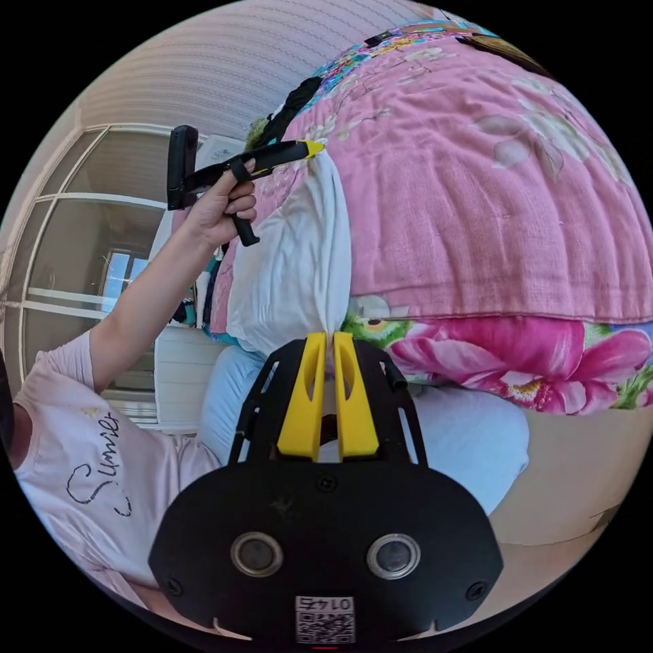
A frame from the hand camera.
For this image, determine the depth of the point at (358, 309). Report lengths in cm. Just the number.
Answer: 18.0
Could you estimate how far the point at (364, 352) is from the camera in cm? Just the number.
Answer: 10.0
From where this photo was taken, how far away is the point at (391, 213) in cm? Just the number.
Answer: 14.4
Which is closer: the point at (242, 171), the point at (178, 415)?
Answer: point at (242, 171)
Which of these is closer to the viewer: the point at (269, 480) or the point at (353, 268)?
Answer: point at (269, 480)
